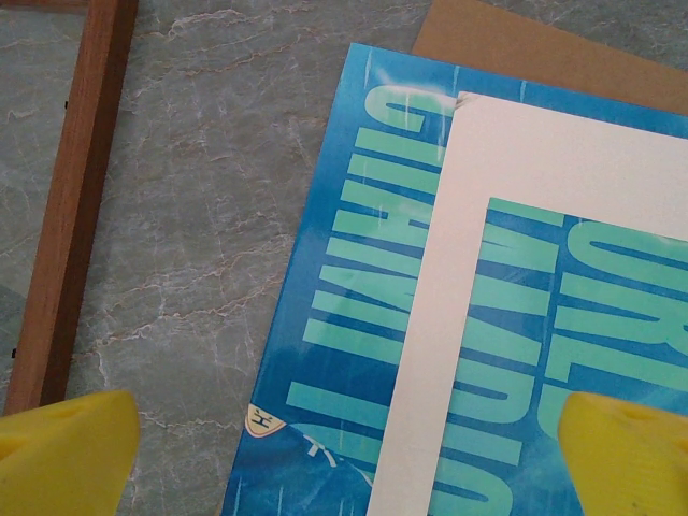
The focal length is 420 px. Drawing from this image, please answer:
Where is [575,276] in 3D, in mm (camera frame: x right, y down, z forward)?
(105, 10, 193)

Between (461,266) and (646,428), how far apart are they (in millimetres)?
124

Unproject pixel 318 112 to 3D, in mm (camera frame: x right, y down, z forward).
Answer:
(-15, -72, 212)

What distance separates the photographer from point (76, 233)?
0.641ft

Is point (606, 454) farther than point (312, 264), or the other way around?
point (312, 264)

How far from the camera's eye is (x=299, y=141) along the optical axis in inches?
8.24

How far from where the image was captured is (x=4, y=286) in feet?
0.660

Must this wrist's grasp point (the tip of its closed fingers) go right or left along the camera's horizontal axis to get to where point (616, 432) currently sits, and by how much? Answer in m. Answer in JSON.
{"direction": "right", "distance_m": 0.049}

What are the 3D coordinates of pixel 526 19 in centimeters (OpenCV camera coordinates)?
(9.2, -12.1, 21.5)

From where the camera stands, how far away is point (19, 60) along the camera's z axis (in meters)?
0.220

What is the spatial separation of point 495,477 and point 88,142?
24.2 cm

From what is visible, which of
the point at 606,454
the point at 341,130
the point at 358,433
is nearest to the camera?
the point at 606,454

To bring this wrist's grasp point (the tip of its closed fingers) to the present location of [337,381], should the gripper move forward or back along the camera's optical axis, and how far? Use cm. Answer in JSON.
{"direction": "forward", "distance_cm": 9.5}

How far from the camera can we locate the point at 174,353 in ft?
0.637

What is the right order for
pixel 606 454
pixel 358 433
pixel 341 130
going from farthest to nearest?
pixel 341 130 → pixel 358 433 → pixel 606 454

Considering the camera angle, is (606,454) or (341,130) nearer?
(606,454)

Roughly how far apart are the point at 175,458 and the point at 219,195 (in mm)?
123

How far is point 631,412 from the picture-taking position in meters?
0.080

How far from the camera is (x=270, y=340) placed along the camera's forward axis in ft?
0.630

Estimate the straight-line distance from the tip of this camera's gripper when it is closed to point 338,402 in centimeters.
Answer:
9.8

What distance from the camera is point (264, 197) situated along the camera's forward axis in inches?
8.07

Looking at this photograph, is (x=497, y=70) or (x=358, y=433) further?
(x=497, y=70)

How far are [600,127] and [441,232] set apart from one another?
0.095 metres

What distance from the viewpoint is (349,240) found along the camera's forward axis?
19.8 centimetres

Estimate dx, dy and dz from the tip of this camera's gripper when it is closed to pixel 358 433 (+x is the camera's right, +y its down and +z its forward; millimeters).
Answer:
(4, 44, 91)

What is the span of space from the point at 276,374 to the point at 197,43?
175 millimetres

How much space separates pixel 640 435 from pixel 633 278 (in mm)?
148
